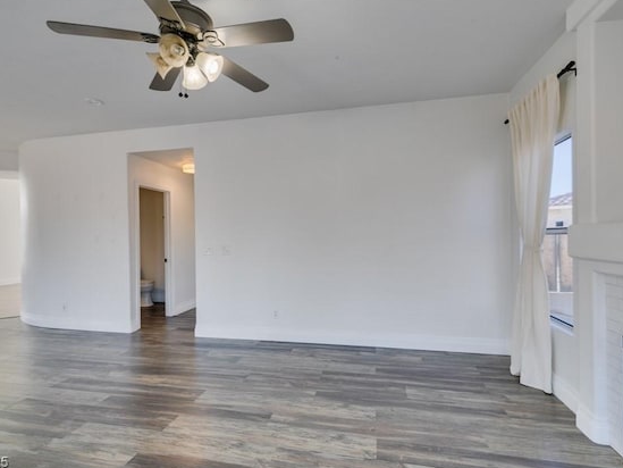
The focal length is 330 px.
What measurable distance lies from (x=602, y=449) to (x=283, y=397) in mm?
2144

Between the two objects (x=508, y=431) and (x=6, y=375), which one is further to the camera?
(x=6, y=375)

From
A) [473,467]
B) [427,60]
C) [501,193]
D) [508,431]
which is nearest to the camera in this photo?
[473,467]

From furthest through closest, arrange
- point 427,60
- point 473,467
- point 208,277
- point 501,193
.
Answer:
point 208,277, point 501,193, point 427,60, point 473,467

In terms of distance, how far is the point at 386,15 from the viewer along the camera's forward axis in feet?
7.35

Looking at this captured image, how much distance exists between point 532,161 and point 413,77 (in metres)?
1.31

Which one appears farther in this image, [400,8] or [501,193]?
[501,193]

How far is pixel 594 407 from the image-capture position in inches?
84.9

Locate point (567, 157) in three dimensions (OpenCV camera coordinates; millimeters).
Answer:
(2078, -621, 2724)

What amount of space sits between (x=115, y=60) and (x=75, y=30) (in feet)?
3.91

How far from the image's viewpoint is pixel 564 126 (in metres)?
2.58

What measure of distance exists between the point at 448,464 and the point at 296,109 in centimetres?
363

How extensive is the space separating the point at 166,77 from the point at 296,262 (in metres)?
2.52

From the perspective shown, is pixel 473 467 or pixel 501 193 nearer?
pixel 473 467

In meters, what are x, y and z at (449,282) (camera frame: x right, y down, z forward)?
(1.56, 0.55, 3.78)

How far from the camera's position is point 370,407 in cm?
259

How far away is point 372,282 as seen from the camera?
13.0ft

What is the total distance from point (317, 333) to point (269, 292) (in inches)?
30.9

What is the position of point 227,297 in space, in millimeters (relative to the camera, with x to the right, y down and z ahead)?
(-1111, 832, 4369)

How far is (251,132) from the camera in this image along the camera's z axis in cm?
428

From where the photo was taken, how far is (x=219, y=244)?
440 centimetres

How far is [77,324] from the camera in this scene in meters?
4.86

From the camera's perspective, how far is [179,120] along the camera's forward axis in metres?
4.32
